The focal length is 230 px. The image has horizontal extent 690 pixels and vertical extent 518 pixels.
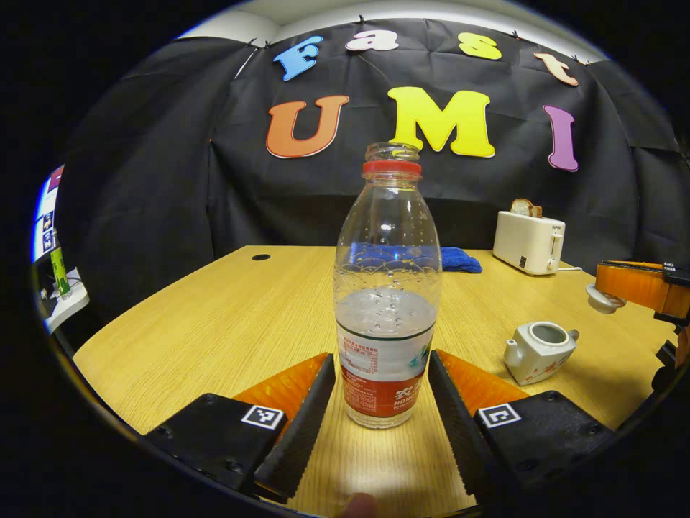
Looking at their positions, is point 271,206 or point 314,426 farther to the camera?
point 271,206

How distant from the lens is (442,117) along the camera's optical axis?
0.510 metres

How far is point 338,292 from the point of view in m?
0.116

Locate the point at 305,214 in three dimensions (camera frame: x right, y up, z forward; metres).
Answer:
(-0.123, 0.150, 0.676)

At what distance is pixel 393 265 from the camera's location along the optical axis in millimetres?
98

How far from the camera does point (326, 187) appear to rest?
63.6 cm

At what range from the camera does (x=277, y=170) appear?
0.656 m

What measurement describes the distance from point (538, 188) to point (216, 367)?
2.964ft

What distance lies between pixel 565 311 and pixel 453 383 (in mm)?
350

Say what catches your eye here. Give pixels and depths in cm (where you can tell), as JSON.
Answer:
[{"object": "open teapot", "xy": [540, 350], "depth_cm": 13.0}, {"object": "upright water bottle", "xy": [387, 288]}, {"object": "lid", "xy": [604, 298]}]

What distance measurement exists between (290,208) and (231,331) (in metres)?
0.493

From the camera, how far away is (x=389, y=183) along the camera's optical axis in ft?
0.329

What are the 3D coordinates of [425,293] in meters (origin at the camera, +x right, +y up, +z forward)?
(0.038, -0.019, 0.103)

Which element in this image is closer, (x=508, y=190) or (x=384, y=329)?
(x=384, y=329)

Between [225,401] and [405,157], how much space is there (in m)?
0.152

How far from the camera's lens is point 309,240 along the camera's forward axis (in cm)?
70.3

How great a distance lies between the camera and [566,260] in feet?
1.741

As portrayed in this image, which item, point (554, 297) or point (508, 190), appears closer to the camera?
point (554, 297)
